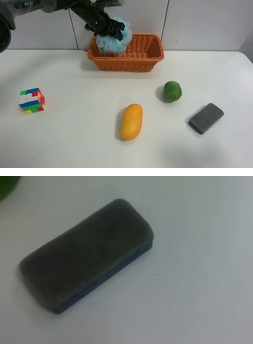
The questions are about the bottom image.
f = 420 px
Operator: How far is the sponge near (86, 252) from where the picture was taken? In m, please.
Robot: 0.306 metres
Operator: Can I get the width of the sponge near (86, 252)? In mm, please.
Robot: 47 millimetres
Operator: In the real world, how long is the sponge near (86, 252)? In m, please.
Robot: 0.097 metres
